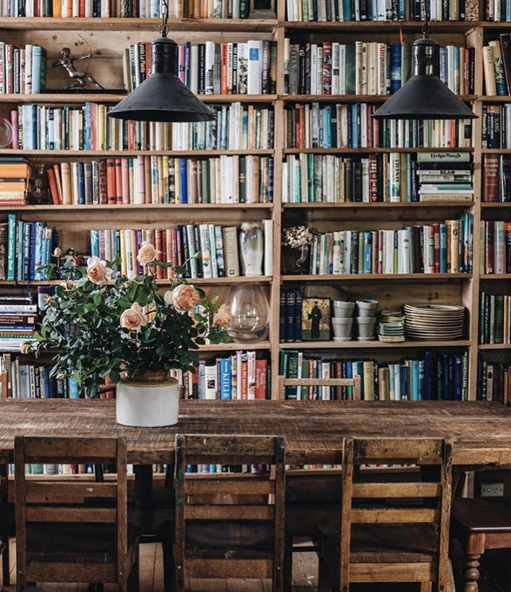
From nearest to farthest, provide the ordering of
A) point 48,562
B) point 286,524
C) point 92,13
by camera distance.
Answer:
1. point 48,562
2. point 286,524
3. point 92,13

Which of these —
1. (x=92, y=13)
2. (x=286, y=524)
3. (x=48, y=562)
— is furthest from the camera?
(x=92, y=13)

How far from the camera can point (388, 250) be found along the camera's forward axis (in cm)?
447

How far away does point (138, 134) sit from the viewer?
432cm

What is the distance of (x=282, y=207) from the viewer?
4.37 m

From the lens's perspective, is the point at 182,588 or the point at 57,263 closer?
the point at 182,588

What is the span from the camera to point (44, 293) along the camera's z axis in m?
4.33

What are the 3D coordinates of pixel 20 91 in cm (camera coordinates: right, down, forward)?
(-116, -101, 427)

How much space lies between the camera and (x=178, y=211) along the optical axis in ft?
14.9

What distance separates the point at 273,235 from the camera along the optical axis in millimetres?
4375

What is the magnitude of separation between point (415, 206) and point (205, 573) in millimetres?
2537

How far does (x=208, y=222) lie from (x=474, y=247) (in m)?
1.39

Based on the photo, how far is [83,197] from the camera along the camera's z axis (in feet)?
14.3

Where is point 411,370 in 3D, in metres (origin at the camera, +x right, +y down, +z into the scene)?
(0.81, 0.39, 4.53)

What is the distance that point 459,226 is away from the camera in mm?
4480

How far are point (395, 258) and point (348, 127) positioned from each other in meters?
0.71

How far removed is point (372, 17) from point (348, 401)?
1.98 m

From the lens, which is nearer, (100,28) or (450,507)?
(450,507)

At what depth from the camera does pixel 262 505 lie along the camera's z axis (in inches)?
103

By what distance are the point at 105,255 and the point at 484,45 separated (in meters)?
2.26

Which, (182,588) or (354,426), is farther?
(354,426)

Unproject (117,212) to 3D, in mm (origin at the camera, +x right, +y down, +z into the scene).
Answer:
(-721, -434, 4535)

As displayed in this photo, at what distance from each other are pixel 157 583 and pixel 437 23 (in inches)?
117
